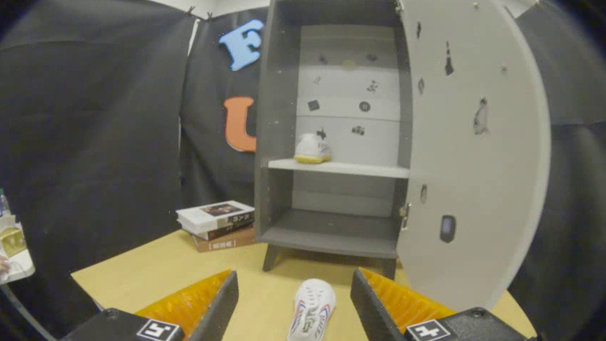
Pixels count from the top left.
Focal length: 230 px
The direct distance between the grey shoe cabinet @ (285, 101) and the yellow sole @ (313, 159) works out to 25.1 cm.
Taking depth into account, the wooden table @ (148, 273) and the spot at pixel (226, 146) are 73.1 cm apart.
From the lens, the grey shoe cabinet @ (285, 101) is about 66.0 cm away.
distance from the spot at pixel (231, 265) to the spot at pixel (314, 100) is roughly 65.9 cm
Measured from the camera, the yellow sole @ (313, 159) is 53.3 cm away.
